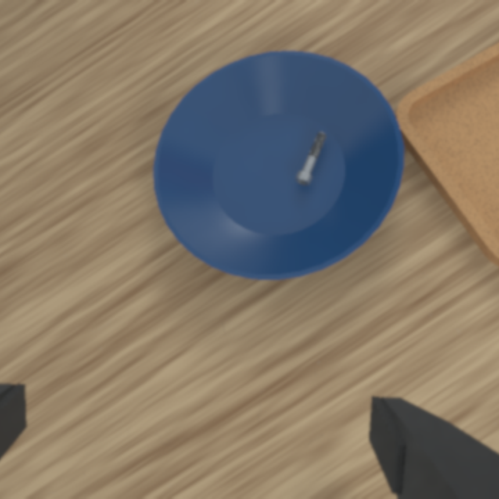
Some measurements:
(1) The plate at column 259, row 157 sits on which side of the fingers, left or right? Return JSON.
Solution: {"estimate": "right"}
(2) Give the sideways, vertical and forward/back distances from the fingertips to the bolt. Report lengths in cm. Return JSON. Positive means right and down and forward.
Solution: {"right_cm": 5.0, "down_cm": -6.2, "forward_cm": 19.7}
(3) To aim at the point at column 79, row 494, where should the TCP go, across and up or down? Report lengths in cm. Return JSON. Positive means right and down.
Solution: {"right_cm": -7.9, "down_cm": 11.9}
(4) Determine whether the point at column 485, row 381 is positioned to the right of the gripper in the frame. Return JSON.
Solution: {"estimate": true}
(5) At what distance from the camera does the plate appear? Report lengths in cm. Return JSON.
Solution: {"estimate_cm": 33.8}
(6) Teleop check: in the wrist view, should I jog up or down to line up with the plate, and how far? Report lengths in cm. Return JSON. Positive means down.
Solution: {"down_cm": -6.4}
